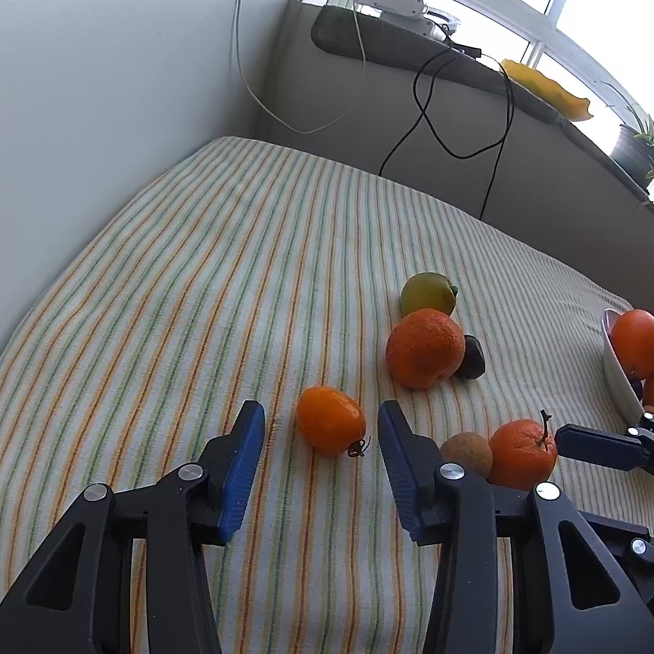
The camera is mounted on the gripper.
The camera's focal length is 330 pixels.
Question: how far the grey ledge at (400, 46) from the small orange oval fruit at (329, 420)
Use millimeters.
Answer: 512 millimeters

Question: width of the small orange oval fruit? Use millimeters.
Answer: 27 millimeters

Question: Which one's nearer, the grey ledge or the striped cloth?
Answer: the striped cloth

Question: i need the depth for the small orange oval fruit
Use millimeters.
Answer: 118 millimeters

